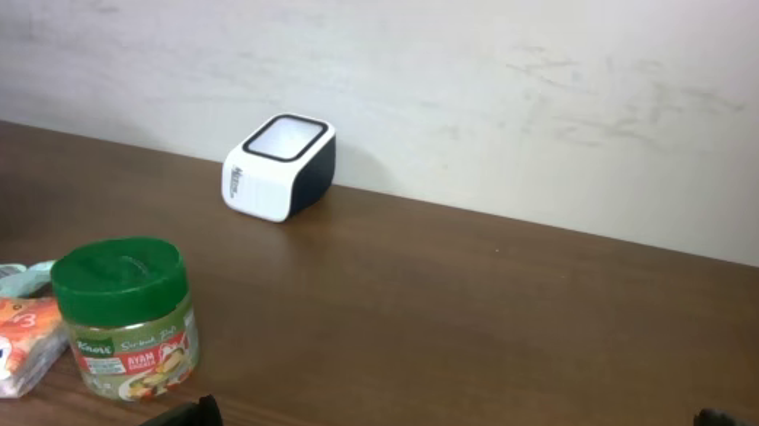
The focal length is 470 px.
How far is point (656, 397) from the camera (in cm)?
36.7
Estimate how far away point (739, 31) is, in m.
0.49
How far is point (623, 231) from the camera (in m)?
0.62
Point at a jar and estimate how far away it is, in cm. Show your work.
Pixel: (119, 276)
Edge pixels: (109, 241), (148, 396)
Size in the image = sqrt((148 - 109)**2 + (396 - 241)**2) = 160 px
Physical size ~ 9.9 cm
Depth = focal length * physical size / size in the image = 470 * 9.9 / 160 = 29.1 cm
